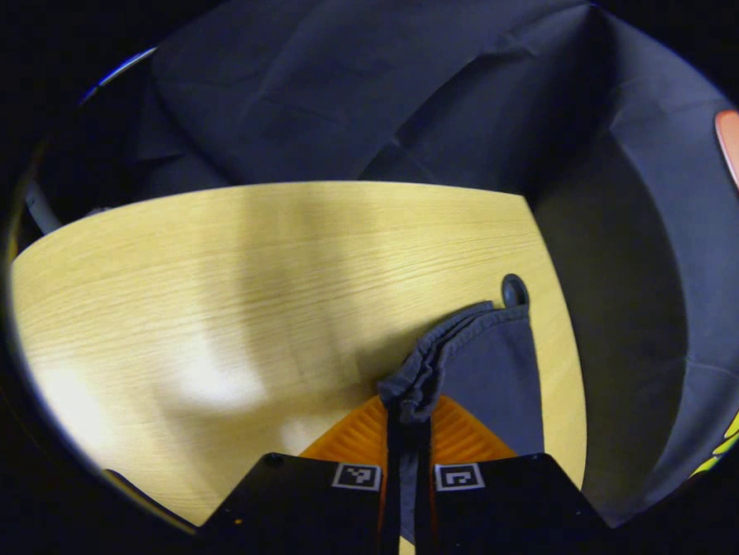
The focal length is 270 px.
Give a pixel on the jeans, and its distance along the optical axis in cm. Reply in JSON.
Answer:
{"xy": [487, 358], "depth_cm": 20.1}

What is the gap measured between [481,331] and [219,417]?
0.21m

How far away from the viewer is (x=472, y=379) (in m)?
0.19

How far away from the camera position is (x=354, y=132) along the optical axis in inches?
16.73

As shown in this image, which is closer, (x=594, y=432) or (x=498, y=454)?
(x=498, y=454)

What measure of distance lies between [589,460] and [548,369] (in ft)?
1.18

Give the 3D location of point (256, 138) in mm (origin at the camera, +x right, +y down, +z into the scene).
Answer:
(-237, -306, 422)

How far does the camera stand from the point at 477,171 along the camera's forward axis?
0.42 metres

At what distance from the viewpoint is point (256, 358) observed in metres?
0.14

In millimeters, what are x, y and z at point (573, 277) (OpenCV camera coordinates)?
(303, -2, 312)

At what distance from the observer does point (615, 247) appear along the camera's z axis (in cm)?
23.8

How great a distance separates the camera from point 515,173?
1.182ft

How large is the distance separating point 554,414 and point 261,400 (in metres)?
0.37

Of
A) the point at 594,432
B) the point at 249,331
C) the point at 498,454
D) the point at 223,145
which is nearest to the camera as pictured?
the point at 498,454

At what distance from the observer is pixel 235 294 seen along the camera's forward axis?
152 millimetres

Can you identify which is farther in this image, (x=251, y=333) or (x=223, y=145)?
(x=223, y=145)

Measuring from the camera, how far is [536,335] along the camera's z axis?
0.27 metres

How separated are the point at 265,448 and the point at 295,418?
3.4 cm
